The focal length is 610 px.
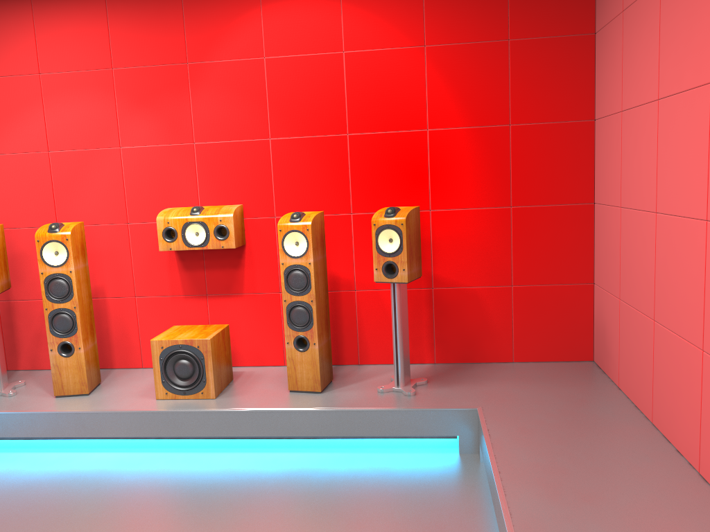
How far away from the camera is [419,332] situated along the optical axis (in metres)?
3.99

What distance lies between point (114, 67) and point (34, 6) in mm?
644

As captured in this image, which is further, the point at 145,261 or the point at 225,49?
the point at 145,261

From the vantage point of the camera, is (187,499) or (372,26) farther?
(372,26)

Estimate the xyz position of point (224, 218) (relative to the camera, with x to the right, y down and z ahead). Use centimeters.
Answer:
(-80, -29, 379)

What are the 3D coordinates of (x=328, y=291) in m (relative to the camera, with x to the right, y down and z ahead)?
(-0.17, 0.17, 4.02)

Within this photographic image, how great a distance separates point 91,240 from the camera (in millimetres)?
4141

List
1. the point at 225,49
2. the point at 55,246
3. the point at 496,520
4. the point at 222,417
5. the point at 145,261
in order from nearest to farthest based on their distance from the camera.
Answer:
the point at 496,520, the point at 222,417, the point at 55,246, the point at 225,49, the point at 145,261

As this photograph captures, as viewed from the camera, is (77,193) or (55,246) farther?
(77,193)

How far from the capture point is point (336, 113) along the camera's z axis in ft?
12.6

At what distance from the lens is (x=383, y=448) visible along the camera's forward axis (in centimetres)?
337

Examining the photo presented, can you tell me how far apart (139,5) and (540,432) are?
11.3ft

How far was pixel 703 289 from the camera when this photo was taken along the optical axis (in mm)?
2337

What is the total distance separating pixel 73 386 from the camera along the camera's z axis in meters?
3.71

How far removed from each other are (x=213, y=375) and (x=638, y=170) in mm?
2508

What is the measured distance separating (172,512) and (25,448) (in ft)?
4.45

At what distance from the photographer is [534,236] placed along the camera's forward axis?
383cm

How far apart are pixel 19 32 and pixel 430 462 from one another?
3.69 m

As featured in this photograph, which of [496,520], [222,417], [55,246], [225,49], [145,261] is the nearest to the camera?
[496,520]

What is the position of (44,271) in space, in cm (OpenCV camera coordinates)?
(-182, 3, 360)

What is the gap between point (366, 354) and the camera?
13.3 feet

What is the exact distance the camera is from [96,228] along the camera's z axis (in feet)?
13.5

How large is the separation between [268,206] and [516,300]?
5.57 feet
